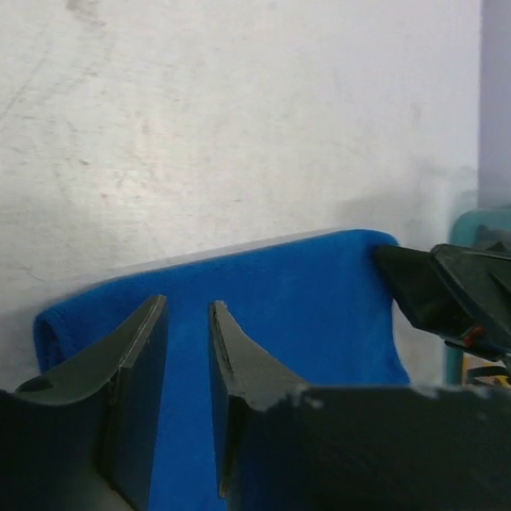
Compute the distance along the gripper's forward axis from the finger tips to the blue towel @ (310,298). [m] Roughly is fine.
It's 0.08 m.
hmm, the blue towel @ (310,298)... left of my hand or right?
Right for the blue towel @ (310,298).
